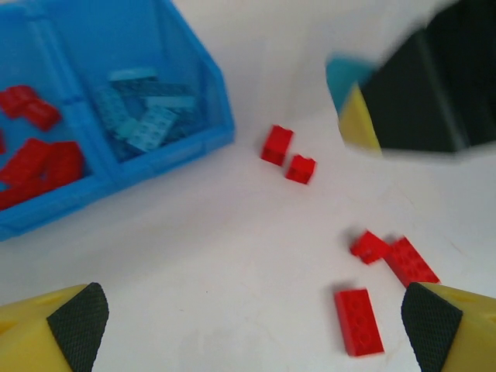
Dragging a cursor across the photo from the left edge to the right edge, which would it pass first, the square red plastic brick at [276, 146] or the studded bright red plastic brick at [355, 313]?
Answer:
the square red plastic brick
If the photo were a map with north at the top, would the square red plastic brick at [276, 146] be north of the studded bright red plastic brick at [355, 313]?
Answer:
yes
Relative to the studded bright red plastic brick at [355, 313], does the gripper go away from or toward it when sliding slightly left in the camera's view?
Answer:
away from
If this photo were turned upside down, which would then appear lower in it: the square red plastic brick at [276, 146] or the studded bright red plastic brick at [355, 313]?
Answer:
the square red plastic brick
